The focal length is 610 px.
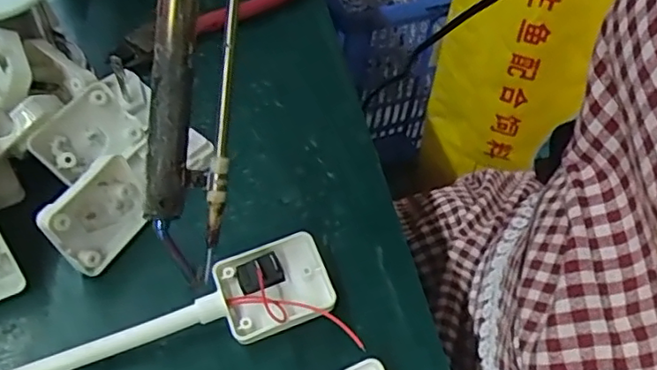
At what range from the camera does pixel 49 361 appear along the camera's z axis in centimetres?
25.4

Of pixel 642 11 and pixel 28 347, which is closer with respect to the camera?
pixel 642 11

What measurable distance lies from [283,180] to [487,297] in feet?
0.50

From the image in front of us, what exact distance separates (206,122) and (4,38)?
10.9 cm

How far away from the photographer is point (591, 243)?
26.3 centimetres

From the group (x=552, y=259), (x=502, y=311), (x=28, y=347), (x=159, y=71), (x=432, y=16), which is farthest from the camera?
(x=432, y=16)

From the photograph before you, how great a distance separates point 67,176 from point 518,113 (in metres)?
0.62

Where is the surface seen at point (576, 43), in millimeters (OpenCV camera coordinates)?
(289, -165, 709)

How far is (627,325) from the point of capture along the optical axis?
0.799 feet

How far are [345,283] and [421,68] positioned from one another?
2.774 feet

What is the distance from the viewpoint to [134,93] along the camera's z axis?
342 mm

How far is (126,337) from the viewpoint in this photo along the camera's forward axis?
25.9 centimetres

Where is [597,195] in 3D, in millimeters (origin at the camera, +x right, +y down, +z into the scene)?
(120, 5, 271)

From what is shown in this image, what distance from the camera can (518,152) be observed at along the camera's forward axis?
32.37 inches

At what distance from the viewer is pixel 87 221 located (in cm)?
29.0

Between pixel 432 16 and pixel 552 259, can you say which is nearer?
pixel 552 259

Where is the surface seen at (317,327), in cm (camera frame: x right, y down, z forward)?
(-0.5, 6.4, 27.5)

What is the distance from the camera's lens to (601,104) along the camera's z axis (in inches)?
10.05

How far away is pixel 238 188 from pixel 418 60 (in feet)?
2.58

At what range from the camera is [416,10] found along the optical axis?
0.96m

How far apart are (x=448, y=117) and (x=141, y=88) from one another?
22.99 inches

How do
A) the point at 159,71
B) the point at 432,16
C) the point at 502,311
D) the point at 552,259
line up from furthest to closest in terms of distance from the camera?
the point at 432,16 > the point at 502,311 > the point at 552,259 > the point at 159,71

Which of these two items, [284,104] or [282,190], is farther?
[284,104]
